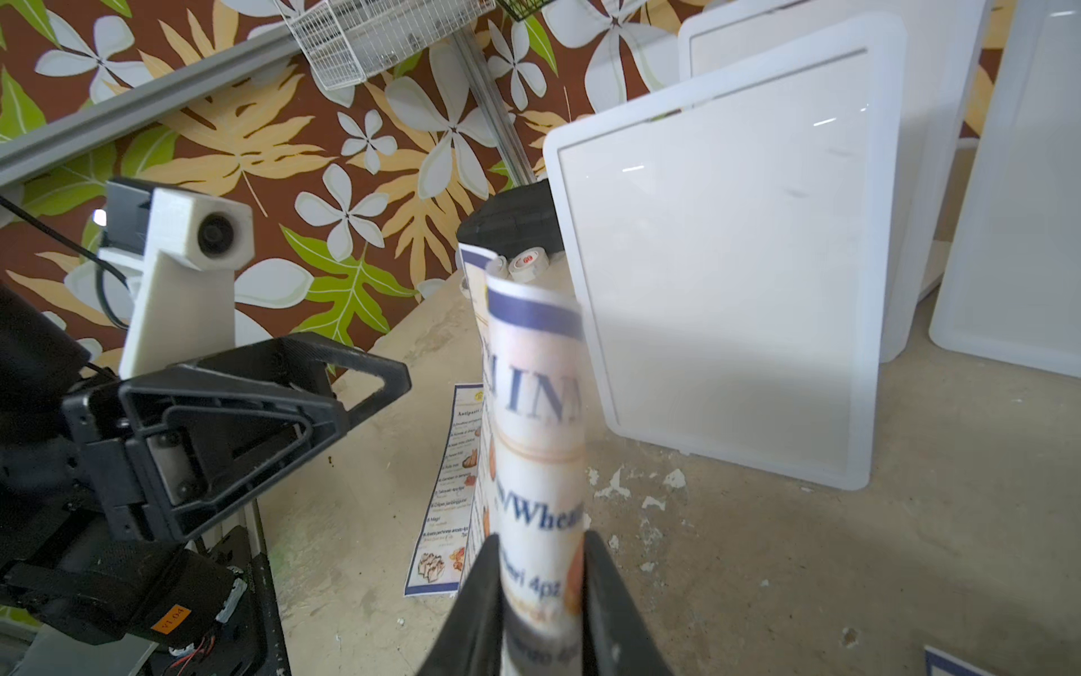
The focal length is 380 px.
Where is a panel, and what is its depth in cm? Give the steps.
Location: (726, 293)
Edges: (694, 453), (728, 66)
Apparent span = √((728 − 694)² + (453 − 66)²) = 388 px
Actual span ≈ 22.0 cm
Depth = focal length × actual span ÷ apparent span = 380 × 22.0 ÷ 388 = 21.5 cm
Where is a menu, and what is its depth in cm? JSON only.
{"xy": [536, 444], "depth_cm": 6.8}
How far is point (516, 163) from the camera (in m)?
0.851
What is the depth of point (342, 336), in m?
0.694
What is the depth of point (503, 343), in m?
0.069
